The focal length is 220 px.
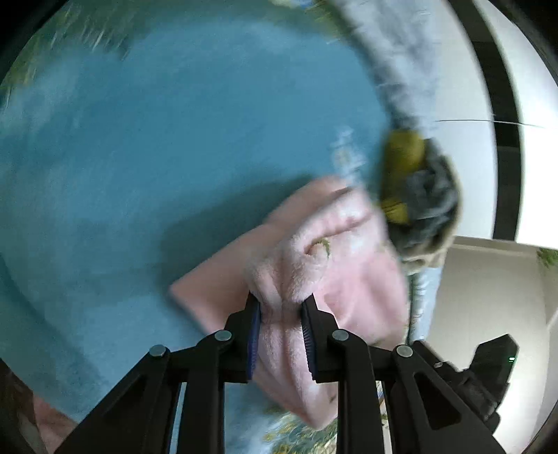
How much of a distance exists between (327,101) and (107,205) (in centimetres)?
31.9

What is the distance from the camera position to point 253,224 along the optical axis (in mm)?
202

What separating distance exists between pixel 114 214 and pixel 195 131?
0.304 ft

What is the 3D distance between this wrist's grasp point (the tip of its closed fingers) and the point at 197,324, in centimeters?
8.5

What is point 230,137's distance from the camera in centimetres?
17.6

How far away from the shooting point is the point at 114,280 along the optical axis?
0.381 feet

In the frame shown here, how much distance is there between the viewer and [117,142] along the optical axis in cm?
10.9

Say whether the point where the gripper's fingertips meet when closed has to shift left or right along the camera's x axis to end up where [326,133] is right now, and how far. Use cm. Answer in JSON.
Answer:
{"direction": "right", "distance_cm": 7.0}

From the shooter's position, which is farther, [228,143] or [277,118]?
[277,118]

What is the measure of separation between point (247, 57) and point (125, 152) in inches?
6.72

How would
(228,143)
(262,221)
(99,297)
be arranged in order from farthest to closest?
(262,221)
(228,143)
(99,297)

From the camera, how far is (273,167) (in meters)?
0.214

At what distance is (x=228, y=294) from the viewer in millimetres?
140

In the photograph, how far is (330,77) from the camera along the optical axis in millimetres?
282

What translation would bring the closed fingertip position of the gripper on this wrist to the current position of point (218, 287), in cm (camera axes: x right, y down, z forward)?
(-4.1, -0.2, 1.0)

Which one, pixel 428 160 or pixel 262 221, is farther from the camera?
pixel 428 160

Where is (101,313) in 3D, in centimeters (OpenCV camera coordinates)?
(-12.6, 5.3, 10.7)

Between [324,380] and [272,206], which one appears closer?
[324,380]

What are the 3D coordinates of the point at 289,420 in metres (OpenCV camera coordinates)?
(0.019, 0.305, 0.267)

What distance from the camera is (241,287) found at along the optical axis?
0.468ft

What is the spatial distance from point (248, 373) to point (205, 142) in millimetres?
168

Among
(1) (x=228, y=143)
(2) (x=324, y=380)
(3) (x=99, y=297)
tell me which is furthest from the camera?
(1) (x=228, y=143)

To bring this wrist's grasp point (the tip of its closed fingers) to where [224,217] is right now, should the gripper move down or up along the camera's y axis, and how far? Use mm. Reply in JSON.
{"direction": "up", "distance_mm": 54}

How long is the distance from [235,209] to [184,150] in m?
0.069

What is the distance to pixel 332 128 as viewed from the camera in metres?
0.288

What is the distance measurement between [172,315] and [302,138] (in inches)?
9.40

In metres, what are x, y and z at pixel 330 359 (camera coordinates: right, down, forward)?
(0.019, 0.043, 0.068)
